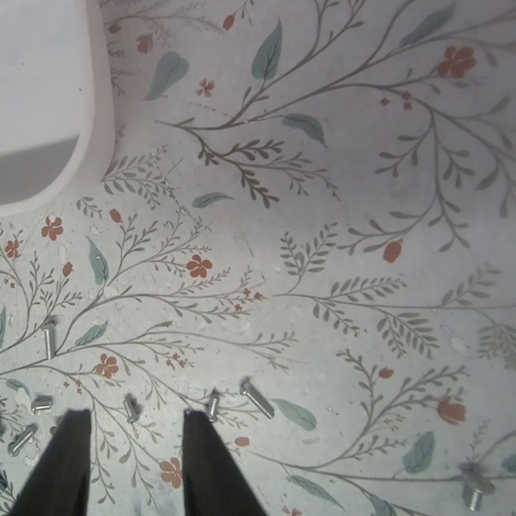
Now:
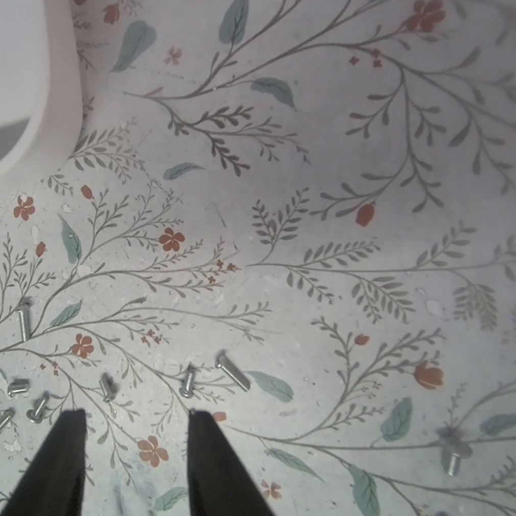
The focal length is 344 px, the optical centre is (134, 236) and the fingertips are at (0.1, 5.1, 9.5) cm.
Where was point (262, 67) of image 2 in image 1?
[294, 103]
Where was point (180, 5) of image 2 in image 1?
[214, 39]
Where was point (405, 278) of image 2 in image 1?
[431, 315]
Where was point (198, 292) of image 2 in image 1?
[224, 319]
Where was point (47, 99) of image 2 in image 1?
[91, 134]
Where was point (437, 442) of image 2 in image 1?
[459, 477]
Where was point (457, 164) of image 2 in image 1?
[485, 207]
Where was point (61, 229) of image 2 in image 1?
[88, 251]
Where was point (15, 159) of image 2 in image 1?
[60, 187]
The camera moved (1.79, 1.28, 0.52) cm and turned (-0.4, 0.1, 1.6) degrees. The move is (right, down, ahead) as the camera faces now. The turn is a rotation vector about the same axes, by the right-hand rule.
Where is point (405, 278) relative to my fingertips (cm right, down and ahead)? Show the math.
Match in image 1: (431, 315)
Lens distortion: small
With the camera's turn undone = (431, 315) rotated by (0.4, -0.1, -1.6) degrees = (432, 304)
Disparity in x = 432 - 405 = 27 px
Pixels from centre = 432 - 134 = 298 px
Depth = (focal length * move right - pixels from centre * move ahead) / disparity = (344 * 1.79 - 298 * 0.52) / 27 = (615.76 - 154.96) / 27 = 460.8 / 27 = 17.1 cm
Right of the camera = (x - centre x) * depth / focal length = (405 - 134) * 17.1 / 344 = 13.5 cm
Down from the camera = (y - centre y) * depth / focal length = (278 - 236) * 17.1 / 344 = 2.1 cm
From the fingertips = (right, down, depth) - fingertips = (13.5, 2.1, 17.1) - (0.1, 5.1, 9.5) = (13.4, -3.0, 7.6) cm
Between the fingers? no
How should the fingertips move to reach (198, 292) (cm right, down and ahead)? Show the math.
Match in image 1: (224, 319)
Lens distortion: small
With the camera's turn undone = (224, 319) rotated by (0.4, -0.1, -1.6) degrees = (225, 314)
Disparity in x = 225 - 198 = 27 px
Pixels from centre = 225 - 134 = 91 px
Depth = (focal length * move right - pixels from centre * move ahead) / disparity = (344 * 1.79 - 91 * 0.52) / 27 = (615.76 - 47.32) / 27 = 568.44 / 27 = 21.1 cm
Right of the camera ~ 4.0 cm
Down from the camera ~ 3.2 cm
From the fingertips = (right, down, depth) - fingertips = (4.0, 3.2, 21.1) - (0.1, 5.1, 9.5) = (3.9, -1.9, 11.6) cm
Between the fingers? no
